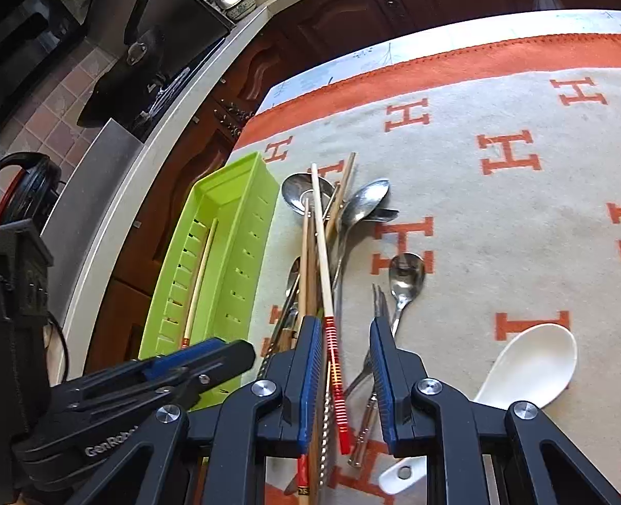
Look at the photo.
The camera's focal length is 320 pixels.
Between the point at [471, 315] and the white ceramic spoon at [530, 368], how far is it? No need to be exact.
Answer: 5cm
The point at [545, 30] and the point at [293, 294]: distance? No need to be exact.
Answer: 42cm
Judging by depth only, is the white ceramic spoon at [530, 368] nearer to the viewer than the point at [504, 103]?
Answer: yep
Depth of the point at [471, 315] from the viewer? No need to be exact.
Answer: 17cm
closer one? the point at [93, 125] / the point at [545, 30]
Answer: the point at [545, 30]
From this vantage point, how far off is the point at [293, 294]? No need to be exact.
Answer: 25cm
